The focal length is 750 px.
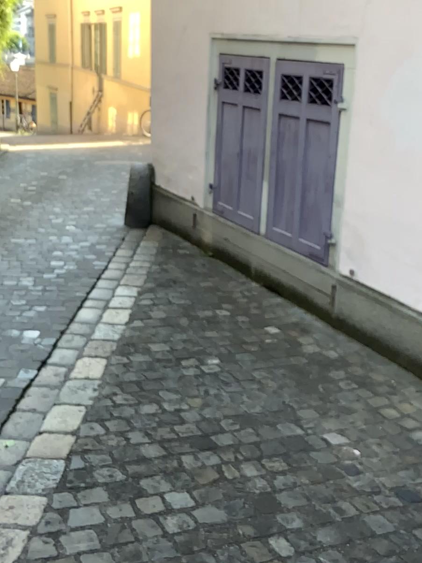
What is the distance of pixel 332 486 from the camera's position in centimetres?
270

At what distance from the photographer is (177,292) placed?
464cm

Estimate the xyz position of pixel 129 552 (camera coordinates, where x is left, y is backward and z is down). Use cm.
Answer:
(24, -221, 79)

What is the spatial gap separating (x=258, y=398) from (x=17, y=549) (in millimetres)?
1408

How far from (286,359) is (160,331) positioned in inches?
26.8

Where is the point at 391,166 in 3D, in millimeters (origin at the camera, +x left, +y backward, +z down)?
(-908, -3748, -575)

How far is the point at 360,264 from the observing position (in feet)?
13.4

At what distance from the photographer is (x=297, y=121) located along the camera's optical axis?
14.8 feet

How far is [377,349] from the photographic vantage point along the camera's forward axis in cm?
392

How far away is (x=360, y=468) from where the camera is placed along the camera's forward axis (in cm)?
285

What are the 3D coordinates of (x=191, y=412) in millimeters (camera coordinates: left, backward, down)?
(78, -3108, 537)

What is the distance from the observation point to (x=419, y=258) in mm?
3668

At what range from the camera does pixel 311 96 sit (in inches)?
171

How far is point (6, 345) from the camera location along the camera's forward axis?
371 cm
